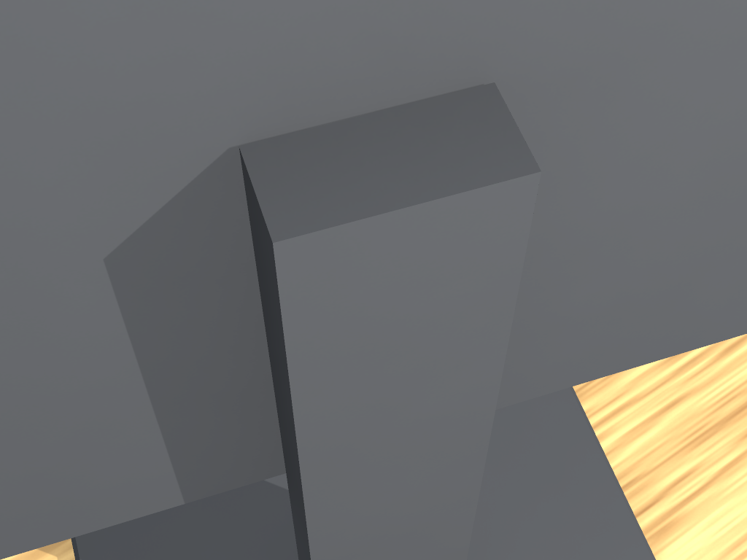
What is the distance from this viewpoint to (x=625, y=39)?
0.250 metres

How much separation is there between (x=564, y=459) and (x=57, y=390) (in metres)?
0.261

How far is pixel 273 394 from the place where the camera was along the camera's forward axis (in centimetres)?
32.7

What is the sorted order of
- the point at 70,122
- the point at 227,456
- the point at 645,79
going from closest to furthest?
the point at 70,122 < the point at 645,79 < the point at 227,456

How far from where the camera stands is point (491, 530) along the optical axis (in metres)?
0.475

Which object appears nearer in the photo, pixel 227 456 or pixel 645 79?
pixel 645 79

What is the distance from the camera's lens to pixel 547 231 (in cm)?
30.4

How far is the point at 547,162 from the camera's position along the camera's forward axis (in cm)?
27.9

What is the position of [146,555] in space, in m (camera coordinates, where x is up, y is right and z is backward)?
(-0.110, -0.090, -0.469)

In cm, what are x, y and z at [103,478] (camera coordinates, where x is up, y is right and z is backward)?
(-5.6, -7.7, -33.5)

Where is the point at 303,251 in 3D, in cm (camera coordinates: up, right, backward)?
(0.6, -1.4, -22.8)

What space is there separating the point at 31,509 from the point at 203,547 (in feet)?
0.475

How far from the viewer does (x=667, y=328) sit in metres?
0.376

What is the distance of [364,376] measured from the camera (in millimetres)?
278

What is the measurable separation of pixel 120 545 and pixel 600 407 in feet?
0.695

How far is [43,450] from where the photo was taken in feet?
1.022

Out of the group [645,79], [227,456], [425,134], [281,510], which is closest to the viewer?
[425,134]

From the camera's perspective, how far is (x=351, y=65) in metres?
0.230

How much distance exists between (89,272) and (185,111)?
5.0 centimetres

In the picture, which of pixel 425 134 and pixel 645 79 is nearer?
pixel 425 134

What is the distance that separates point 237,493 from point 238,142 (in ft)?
0.898

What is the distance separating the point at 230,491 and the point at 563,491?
13.7 cm

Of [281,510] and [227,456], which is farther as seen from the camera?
[281,510]
